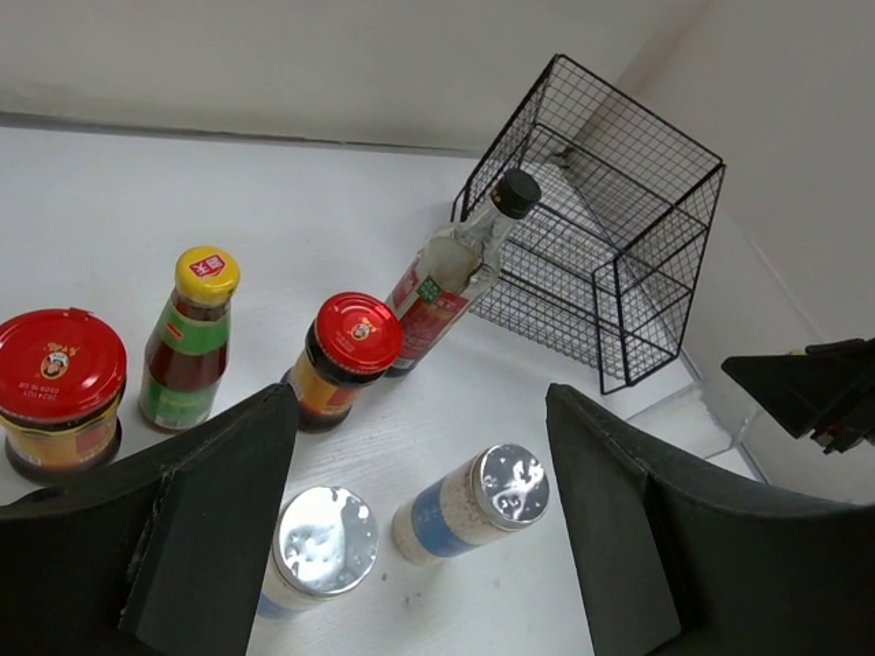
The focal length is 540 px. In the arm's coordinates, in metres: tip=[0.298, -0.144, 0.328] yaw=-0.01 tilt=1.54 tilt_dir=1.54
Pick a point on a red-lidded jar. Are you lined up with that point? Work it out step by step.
Red-lidded jar: at (353, 342)
Spot straight below the gripper: (232, 599)
Offset right in the image ≈ 0.029 m
Offset up in the image ≈ 0.144 m
Image right, in the arm's axes = (cos(yaw), sin(yaw)) = (cos(-0.01), sin(-0.01)) = (1.000, -0.010)
Image up, in the arm's axes = (-sin(yaw), cos(yaw)) = (0.010, 1.000)
Move = offset right * image right + offset up * image up = 0.029 * (1.000, -0.010) + 0.144 * (0.010, 1.000) = (0.030, 0.144) m
Target = tip + move = (0.298, -0.144) + (0.030, 0.144) = (0.328, 0.000) m
Distance to move = sqrt(0.030^2 + 0.144^2) = 0.147 m
Lined up (within 0.02 m)? 0.147 >= 0.02, so no
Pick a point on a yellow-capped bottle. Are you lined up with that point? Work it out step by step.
Yellow-capped bottle: at (186, 347)
Spot straight below the gripper: (232, 599)
Offset right in the image ≈ -0.073 m
Offset up in the image ≈ 0.113 m
Image right, in the arm's axes = (cos(yaw), sin(yaw)) = (cos(-0.01), sin(-0.01)) = (1.000, -0.010)
Image up, in the arm's axes = (-sin(yaw), cos(yaw)) = (0.010, 1.000)
Move = offset right * image right + offset up * image up = -0.073 * (1.000, -0.010) + 0.113 * (0.010, 1.000) = (-0.072, 0.114) m
Target = tip + move = (0.298, -0.144) + (-0.072, 0.114) = (0.226, -0.030) m
Distance to move = sqrt((-0.072)^2 + 0.114^2) = 0.135 m
Lined up (within 0.02 m)? 0.135 >= 0.02, so no
